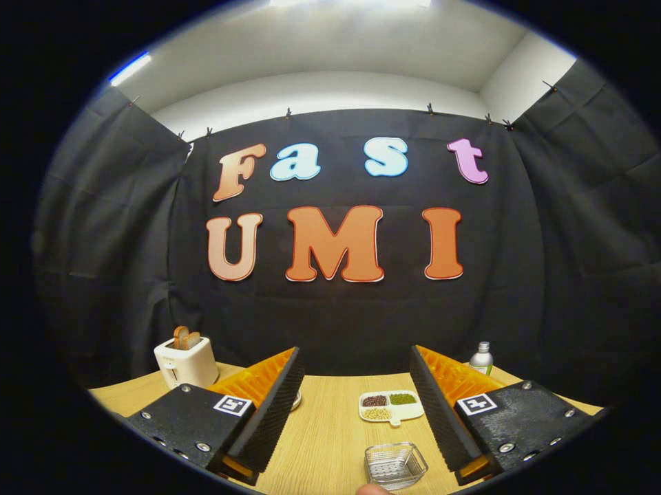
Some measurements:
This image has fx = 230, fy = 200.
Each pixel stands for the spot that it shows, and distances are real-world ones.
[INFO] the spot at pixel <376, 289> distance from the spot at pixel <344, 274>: 12 cm
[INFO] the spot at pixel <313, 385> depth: 57 cm
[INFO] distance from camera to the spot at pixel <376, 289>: 74 cm
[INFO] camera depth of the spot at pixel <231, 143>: 94 cm
